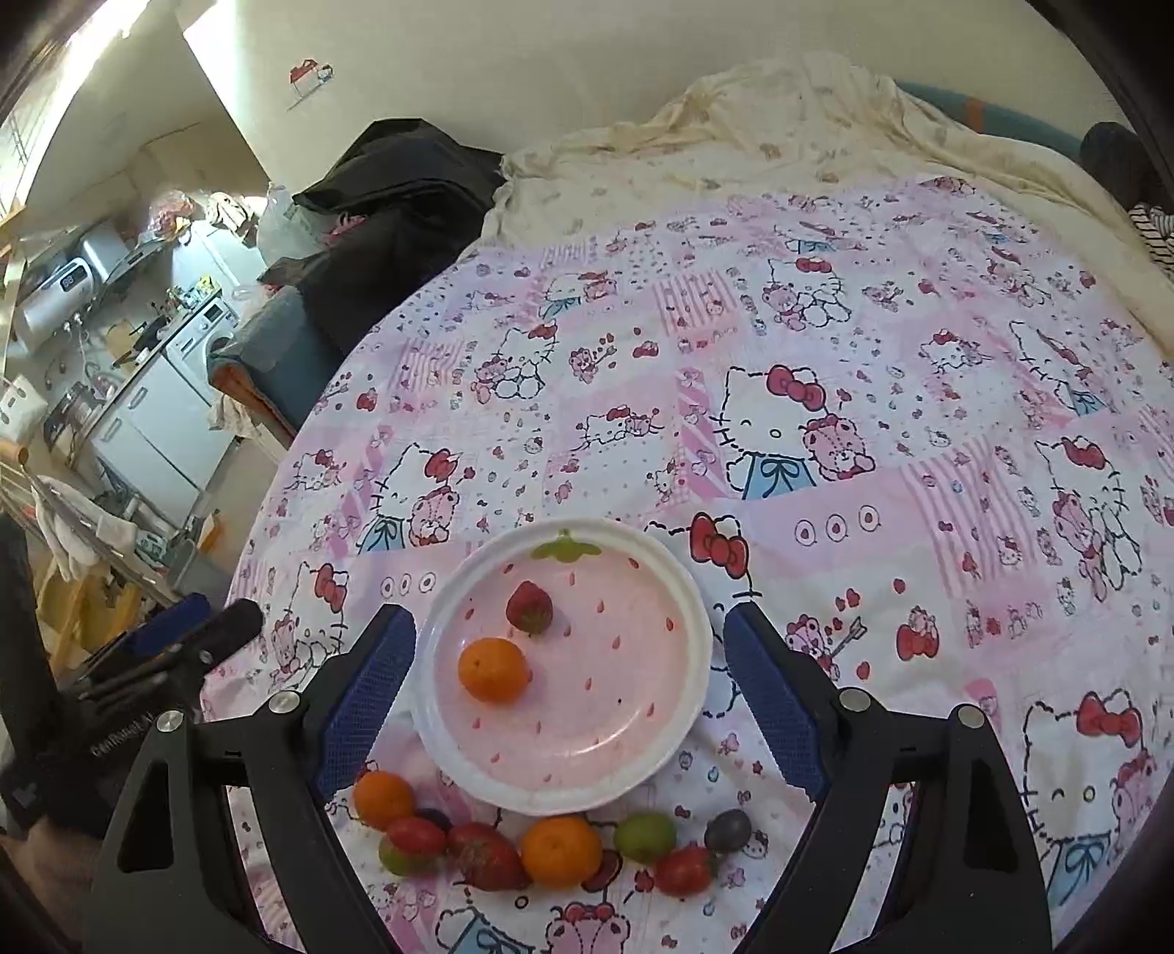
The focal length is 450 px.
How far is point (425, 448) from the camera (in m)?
0.445
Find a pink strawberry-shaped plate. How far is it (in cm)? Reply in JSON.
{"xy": [632, 720], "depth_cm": 24.0}
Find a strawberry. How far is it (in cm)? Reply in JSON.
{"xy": [530, 607], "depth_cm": 28.7}
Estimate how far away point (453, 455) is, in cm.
42.7
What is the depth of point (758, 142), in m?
0.789
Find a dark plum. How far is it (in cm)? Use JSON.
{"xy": [728, 830], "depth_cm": 16.7}
